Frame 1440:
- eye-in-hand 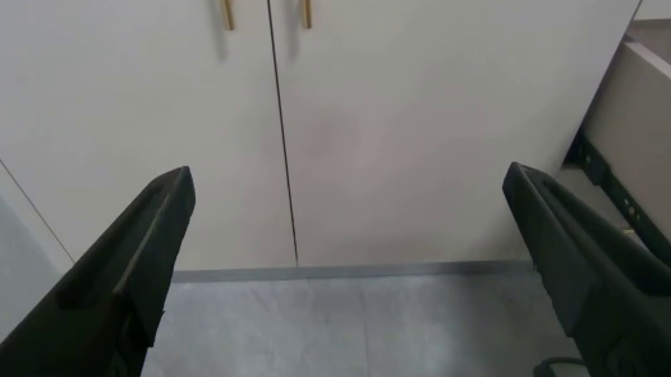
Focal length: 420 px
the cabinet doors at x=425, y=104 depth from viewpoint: 54.1 cm.
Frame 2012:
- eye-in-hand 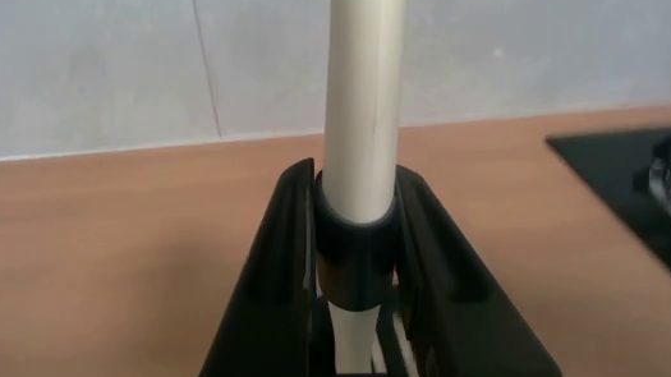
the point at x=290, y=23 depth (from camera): 55.0 cm.
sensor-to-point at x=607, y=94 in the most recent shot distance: 77.9 cm.
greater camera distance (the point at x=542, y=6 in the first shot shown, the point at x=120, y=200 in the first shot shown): The point at x=120, y=200 in the first shot shown.
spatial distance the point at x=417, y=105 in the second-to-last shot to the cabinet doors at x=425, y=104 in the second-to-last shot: 1.0 cm.
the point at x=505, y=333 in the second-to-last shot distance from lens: 80.7 cm.
